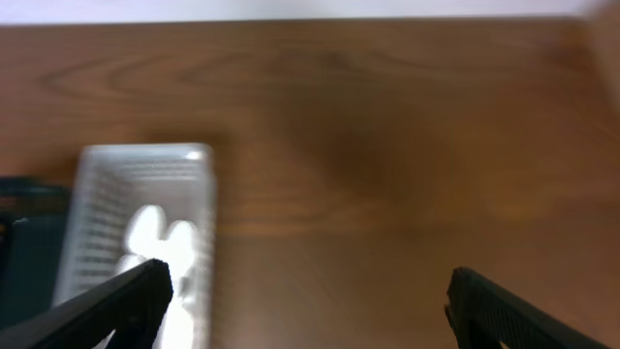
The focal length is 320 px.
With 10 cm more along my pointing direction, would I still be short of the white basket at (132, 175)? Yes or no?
yes

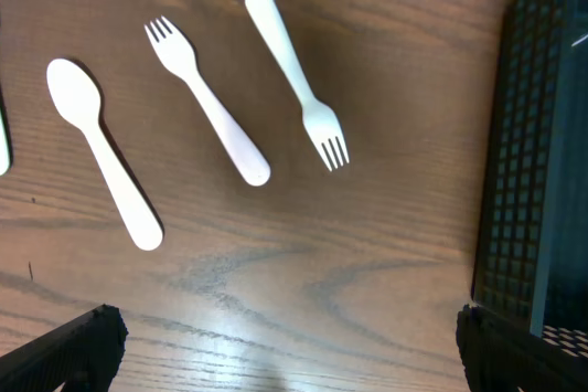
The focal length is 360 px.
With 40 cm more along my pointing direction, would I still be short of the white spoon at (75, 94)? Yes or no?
no

